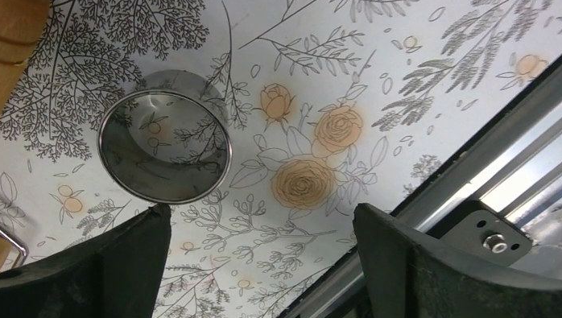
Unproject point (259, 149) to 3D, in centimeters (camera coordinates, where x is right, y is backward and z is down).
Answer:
(-1.3, -20.1, -0.5)

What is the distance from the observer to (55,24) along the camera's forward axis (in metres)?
0.157

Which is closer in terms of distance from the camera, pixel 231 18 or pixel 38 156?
pixel 231 18

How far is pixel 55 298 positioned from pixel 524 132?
24.1 cm

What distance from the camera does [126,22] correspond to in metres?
0.160

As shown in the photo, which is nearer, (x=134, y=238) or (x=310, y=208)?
(x=134, y=238)

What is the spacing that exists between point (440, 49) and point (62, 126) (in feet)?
0.664

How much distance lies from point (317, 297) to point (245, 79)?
183mm

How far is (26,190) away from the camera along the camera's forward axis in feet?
0.650

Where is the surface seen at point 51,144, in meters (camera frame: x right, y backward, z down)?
(-0.127, -0.186, -0.008)

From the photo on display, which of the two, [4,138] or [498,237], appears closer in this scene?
[4,138]

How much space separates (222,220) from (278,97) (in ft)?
0.296

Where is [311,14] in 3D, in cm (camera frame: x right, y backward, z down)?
(1.4, -16.7, -6.8)

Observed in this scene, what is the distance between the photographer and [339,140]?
20.3 cm

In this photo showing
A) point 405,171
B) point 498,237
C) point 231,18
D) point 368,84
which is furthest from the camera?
point 498,237

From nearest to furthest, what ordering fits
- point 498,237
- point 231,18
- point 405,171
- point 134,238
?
point 134,238 < point 231,18 < point 405,171 < point 498,237

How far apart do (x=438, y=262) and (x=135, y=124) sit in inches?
6.31

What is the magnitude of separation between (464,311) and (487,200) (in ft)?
0.635

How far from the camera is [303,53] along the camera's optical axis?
176 mm

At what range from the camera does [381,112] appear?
0.645 feet

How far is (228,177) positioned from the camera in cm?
20.9

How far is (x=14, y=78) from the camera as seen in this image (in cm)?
14.9

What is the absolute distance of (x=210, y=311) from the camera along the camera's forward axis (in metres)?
0.269
